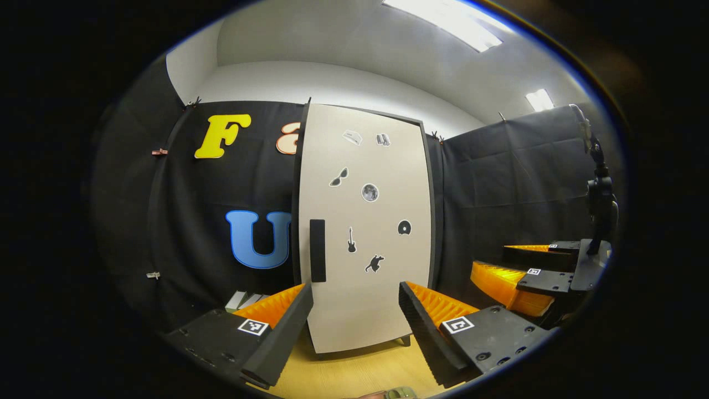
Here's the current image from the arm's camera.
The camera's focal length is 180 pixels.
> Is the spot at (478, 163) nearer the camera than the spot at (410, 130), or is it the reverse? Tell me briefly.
The spot at (410, 130), by the look of it.
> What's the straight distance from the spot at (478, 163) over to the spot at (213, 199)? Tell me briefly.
approx 67.2 inches
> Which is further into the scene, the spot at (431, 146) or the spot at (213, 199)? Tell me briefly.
The spot at (431, 146) sits farther back.
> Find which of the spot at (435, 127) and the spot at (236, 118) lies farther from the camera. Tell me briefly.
That's the spot at (435, 127).
